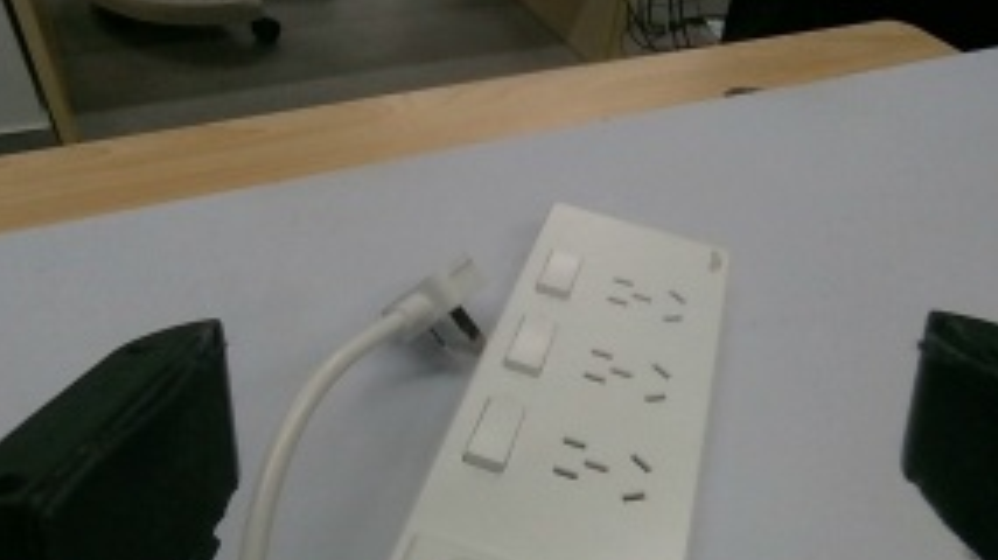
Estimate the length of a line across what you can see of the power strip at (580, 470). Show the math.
Real size ≈ 8.5 cm
Edges: (443, 448), (696, 490)
Apparent size = √((696 - 443)² + (490 - 448)²) = 256 px
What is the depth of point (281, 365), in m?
0.30
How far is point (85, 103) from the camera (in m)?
1.50
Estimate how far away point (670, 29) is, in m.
1.81
